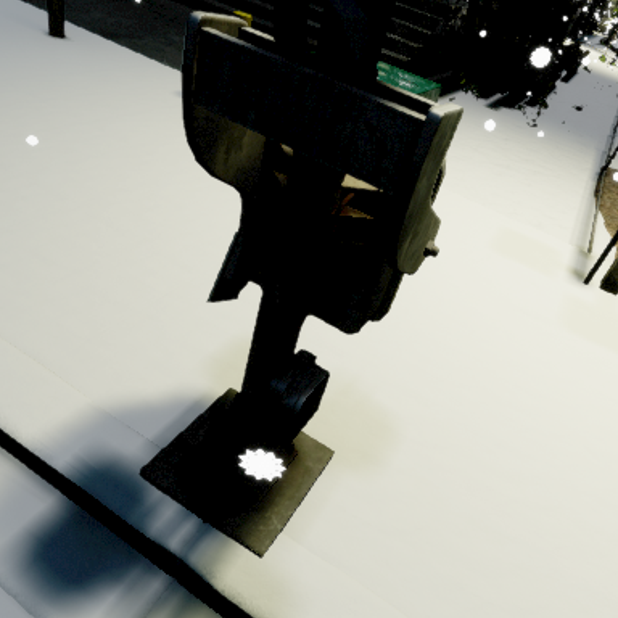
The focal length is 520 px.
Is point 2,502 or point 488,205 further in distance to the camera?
point 488,205

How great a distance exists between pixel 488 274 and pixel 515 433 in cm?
199

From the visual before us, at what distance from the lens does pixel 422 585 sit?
234 cm

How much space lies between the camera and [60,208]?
4.06 metres

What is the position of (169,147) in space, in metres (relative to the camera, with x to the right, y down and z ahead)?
(-1.43, -1.68, 5.39)

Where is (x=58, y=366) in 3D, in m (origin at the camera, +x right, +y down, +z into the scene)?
(-1.35, 0.31, 2.86)

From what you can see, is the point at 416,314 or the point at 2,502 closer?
the point at 2,502

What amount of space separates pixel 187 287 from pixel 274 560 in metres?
1.99

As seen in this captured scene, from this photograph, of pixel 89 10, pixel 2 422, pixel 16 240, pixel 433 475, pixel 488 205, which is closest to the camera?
pixel 2 422

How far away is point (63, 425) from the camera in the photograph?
8.33 ft

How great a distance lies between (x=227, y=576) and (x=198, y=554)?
0.16m

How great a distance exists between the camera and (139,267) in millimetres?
3690

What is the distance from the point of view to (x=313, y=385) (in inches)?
82.0

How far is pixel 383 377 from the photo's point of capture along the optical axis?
3.38 m

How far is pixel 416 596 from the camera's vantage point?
229cm

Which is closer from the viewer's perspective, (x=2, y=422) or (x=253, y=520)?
(x=253, y=520)

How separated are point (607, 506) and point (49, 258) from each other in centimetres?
385

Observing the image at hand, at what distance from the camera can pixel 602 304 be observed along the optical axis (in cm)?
489

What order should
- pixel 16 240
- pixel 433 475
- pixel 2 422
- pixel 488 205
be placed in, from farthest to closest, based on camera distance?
pixel 488 205
pixel 16 240
pixel 433 475
pixel 2 422

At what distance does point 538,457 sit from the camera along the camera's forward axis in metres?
3.11

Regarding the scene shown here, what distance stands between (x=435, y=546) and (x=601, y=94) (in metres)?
20.4

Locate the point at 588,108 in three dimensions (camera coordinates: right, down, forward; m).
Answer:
(8.29, -5.93, 14.81)

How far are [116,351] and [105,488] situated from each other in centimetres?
89
